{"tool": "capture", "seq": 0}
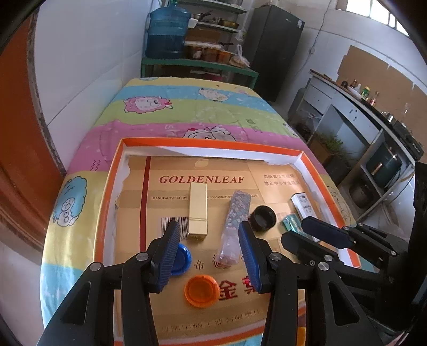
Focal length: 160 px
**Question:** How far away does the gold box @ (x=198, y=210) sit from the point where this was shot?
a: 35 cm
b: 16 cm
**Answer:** b

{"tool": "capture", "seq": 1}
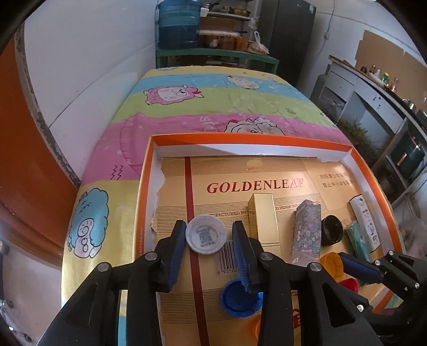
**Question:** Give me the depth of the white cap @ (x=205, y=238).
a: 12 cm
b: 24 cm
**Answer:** a

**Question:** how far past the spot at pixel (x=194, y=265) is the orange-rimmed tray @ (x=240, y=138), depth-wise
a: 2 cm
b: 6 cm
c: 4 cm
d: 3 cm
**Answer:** b

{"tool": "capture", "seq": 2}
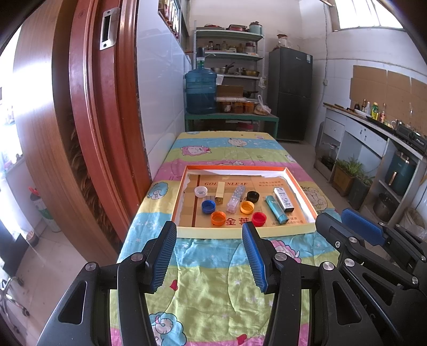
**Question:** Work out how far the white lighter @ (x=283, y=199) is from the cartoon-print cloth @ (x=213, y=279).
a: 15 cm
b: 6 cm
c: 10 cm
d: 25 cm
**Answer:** d

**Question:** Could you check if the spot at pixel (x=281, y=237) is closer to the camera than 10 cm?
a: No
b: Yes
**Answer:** a

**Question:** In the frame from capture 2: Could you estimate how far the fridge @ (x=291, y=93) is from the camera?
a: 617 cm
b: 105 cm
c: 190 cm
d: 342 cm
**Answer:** c

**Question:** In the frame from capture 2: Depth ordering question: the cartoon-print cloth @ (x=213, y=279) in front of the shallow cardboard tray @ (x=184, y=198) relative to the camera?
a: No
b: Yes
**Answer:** b

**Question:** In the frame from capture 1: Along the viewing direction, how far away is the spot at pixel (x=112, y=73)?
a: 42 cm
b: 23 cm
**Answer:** b

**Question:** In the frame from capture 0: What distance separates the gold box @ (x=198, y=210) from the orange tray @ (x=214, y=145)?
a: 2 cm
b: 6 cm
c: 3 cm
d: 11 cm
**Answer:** d

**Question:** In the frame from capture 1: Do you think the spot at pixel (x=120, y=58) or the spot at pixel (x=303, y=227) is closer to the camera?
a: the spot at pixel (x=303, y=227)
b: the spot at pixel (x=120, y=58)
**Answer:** a

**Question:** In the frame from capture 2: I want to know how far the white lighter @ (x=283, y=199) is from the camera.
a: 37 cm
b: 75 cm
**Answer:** a

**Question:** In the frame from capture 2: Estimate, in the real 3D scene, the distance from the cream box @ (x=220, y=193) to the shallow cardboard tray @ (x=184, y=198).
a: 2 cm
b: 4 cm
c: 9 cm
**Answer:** c

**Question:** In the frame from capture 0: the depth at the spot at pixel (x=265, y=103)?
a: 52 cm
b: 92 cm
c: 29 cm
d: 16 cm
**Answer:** a

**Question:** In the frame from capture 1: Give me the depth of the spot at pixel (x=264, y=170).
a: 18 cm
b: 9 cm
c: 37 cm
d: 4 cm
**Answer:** a

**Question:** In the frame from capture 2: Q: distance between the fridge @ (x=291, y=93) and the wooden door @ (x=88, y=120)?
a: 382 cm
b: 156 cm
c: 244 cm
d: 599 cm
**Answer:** c

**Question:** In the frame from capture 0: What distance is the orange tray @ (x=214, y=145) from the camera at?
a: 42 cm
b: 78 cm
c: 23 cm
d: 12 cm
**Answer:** c

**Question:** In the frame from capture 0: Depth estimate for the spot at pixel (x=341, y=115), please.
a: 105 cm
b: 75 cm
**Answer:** a

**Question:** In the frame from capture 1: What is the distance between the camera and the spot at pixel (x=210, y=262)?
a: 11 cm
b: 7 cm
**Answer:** a

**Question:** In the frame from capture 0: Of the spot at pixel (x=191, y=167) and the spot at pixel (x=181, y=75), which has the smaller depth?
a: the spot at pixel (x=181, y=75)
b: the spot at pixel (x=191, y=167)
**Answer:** b

